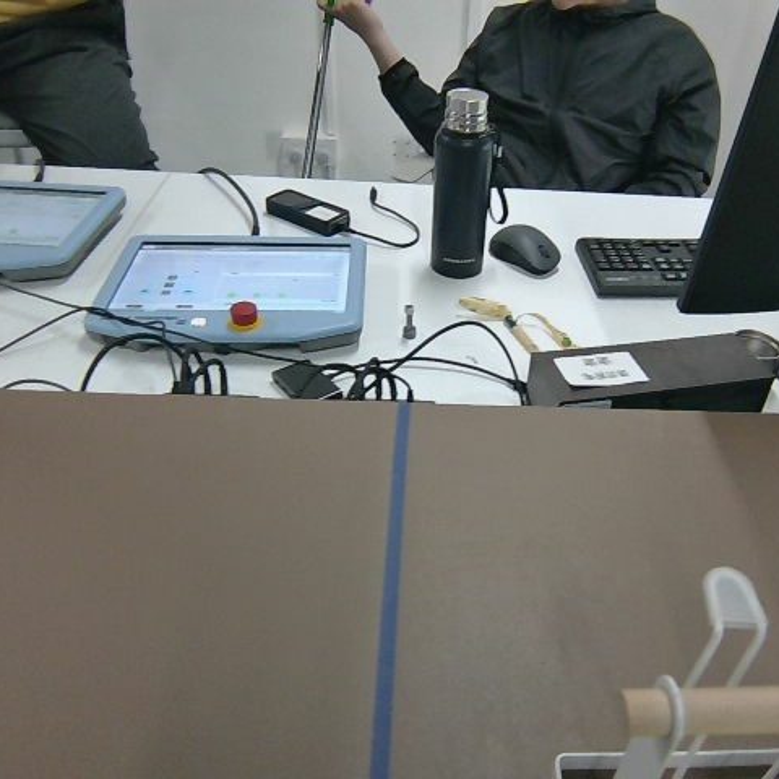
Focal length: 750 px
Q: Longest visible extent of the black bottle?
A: approx. 23cm
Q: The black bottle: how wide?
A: approx. 6cm
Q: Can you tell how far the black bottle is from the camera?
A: approx. 87cm
